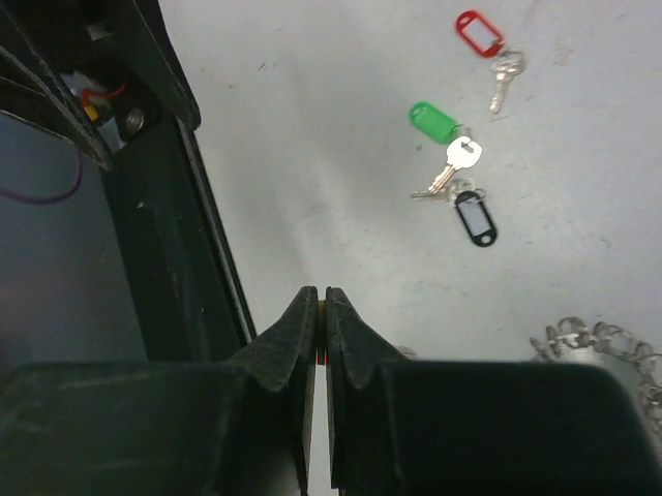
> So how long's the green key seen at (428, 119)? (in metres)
0.047 m
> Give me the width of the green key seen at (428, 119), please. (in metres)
0.022 m
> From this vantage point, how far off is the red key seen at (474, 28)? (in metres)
0.341 m
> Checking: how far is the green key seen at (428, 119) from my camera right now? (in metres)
0.352 m
